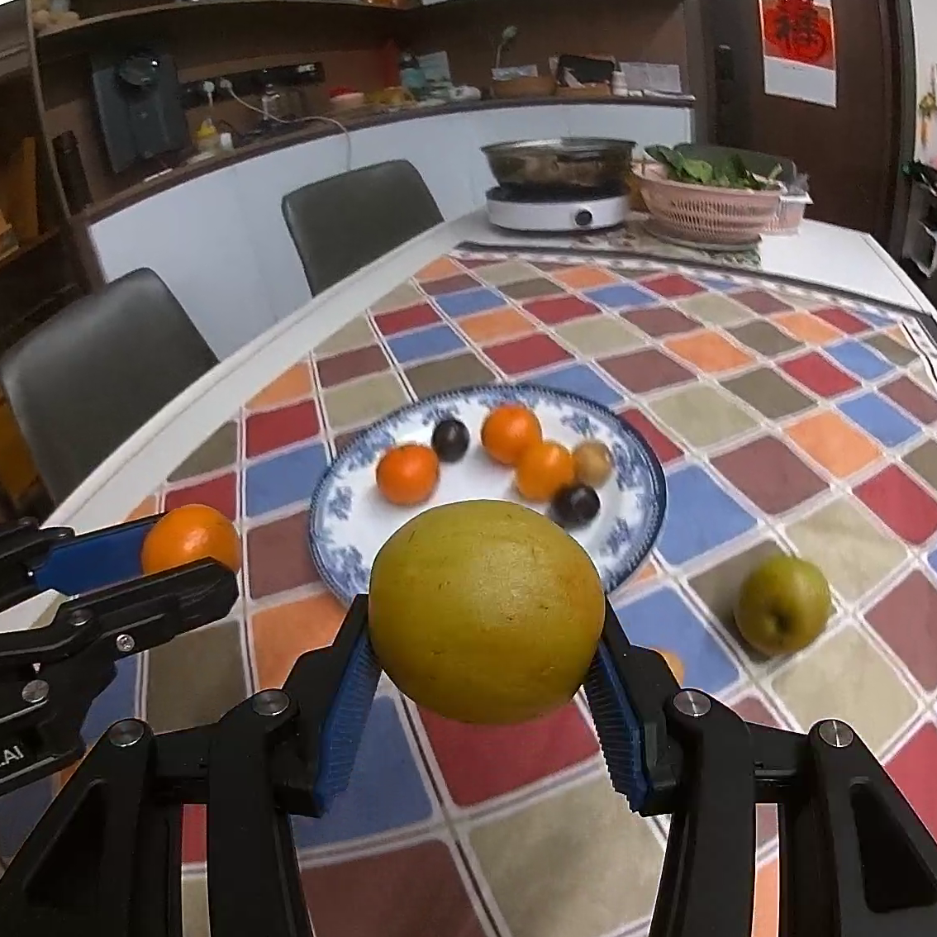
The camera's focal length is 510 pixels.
The green fruit near 782,614, compared to the plate near 354,520, appears on the right side in the image.
toward the big yellow-green fruit near 487,606, the camera-relative depth direction for the tiny orange fruit near 410,468: closer
To reach the tiny orange fruit near 410,468, the green fruit near 782,614 would have to move horizontally in the image, toward the left.
